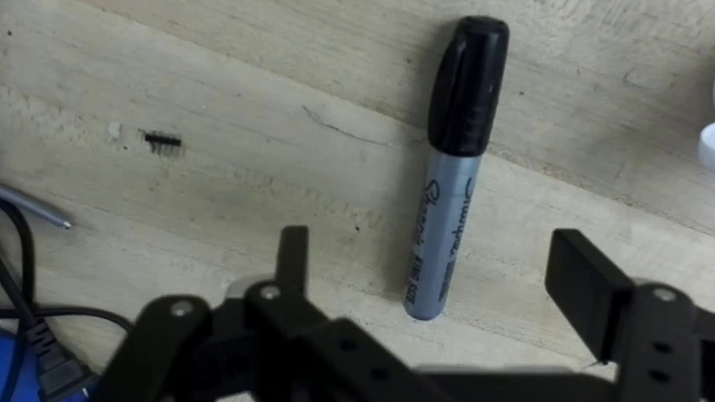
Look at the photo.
Q1. What's the range from the camera to the marker @ (x=446, y=217)? A rough figure will do.
A1. approximately 226 millimetres

Q2. What's the range from the camera to the point at (x=339, y=19)? A rough figure will do.
A2. approximately 202 millimetres

Q3. What's the range from the camera to the point at (x=130, y=181)? A rough figure will do.
A3. approximately 235 millimetres

Q4. What's the range from the camera to the point at (x=235, y=119)? A rough figure will do.
A4. approximately 221 millimetres

Q5. What's the range from the camera to the point at (x=501, y=90)? A rough figure will do.
A5. approximately 217 millimetres

Q6. What's the range from the camera to the point at (x=208, y=149)? A rough figure will do.
A6. approximately 228 millimetres

Q7. From this vantage point, how far off is the point at (x=543, y=37)? A rough figure will do.
A7. approximately 206 millimetres

Q8. Give me the range from the camera to the point at (x=675, y=117). A rough figure will do.
A8. approximately 224 millimetres

